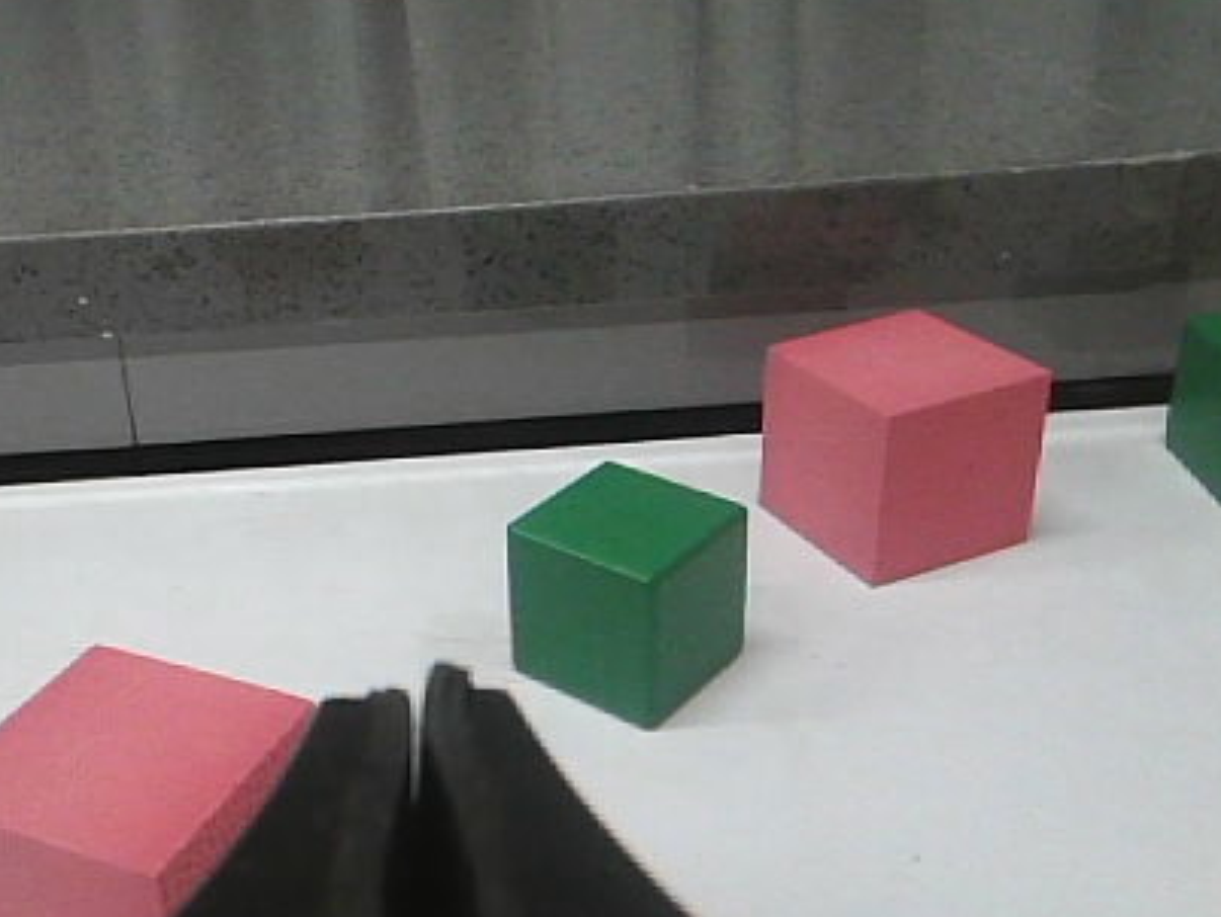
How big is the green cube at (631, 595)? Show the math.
Physical size ≈ 7.0 cm
Opposite edges: (509, 555), (743, 632)
Apparent size = √((743 - 509)² + (632 - 555)²) = 246 px
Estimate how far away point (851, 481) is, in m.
0.449
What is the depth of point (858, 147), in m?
0.539
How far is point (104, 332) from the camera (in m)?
0.520
